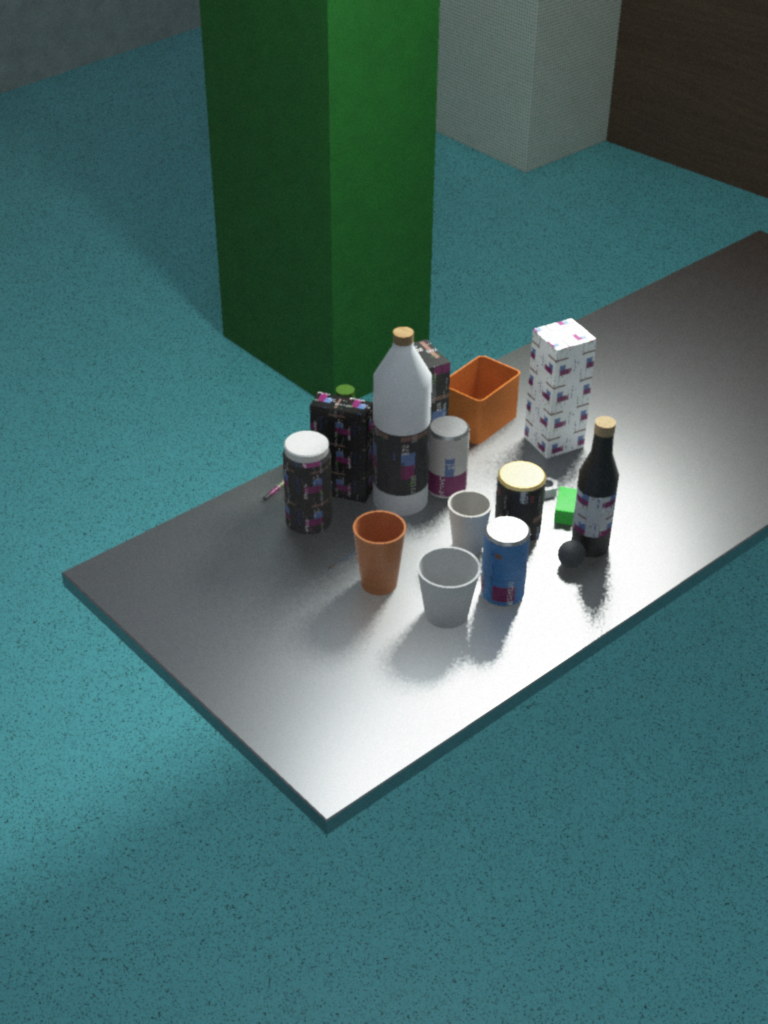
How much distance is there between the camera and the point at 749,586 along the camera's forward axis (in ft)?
10.663

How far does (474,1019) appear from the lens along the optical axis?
93.84 inches

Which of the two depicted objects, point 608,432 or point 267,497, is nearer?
point 608,432

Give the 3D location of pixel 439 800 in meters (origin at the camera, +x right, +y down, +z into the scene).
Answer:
(0.107, 0.556, 2.752)

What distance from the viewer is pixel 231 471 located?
357.8cm

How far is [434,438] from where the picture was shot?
222.8 cm

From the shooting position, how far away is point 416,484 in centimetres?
223.0

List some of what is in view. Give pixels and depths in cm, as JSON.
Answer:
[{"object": "bottle", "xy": [597, 492], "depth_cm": 210.6}, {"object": "cup", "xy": [469, 519], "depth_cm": 212.6}]

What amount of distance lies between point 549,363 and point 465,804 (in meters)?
0.929

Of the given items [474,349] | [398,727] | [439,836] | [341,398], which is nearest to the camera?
[398,727]

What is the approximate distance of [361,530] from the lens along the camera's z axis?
2.094 m

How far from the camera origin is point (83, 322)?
13.581ft

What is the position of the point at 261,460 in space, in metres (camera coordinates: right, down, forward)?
(-0.310, -0.130, 3.616)

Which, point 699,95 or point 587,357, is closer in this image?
point 587,357

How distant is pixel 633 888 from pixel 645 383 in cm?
91.5

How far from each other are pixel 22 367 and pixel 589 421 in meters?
2.020

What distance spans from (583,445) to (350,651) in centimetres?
62.8

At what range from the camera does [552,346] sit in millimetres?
2261
